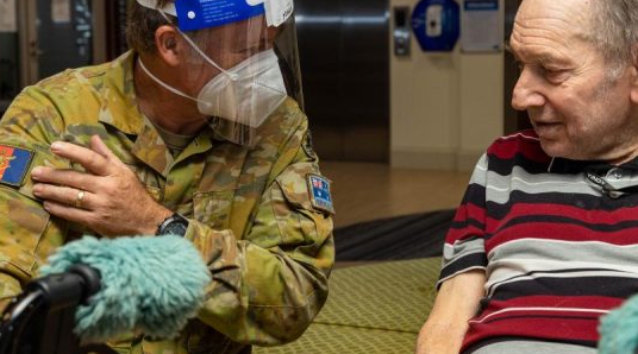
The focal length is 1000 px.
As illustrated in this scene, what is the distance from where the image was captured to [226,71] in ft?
5.57

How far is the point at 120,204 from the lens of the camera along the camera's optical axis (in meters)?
1.58

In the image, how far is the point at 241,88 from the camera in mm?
1718

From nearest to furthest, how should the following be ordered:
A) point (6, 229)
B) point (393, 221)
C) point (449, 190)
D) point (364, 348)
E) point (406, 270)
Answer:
point (6, 229) → point (364, 348) → point (406, 270) → point (393, 221) → point (449, 190)

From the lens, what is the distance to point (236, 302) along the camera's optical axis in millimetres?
1597

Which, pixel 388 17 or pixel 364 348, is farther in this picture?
pixel 388 17

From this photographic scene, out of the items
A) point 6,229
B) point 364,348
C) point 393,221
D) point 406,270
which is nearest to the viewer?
point 6,229

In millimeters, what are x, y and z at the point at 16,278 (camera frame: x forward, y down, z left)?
(1625, 161, 481)

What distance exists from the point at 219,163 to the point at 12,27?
853 centimetres

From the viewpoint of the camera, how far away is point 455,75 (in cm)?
907

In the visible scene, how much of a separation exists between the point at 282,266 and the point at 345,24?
7.89 m

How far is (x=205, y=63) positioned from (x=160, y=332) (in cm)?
74

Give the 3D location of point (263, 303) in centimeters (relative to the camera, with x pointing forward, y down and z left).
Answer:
(165, 21, 9)

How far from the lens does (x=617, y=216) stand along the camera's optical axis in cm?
163

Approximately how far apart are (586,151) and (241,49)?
0.62 meters

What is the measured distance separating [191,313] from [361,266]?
2920 millimetres

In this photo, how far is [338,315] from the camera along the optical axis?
305cm

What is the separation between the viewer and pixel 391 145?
9.43m

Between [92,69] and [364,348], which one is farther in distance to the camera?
[364,348]

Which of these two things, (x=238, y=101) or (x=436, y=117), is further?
(x=436, y=117)

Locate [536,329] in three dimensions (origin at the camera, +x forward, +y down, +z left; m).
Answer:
(1.60, 0.25, -0.35)

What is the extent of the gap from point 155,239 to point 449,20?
8120 mm

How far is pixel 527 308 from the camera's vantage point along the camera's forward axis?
5.37 feet
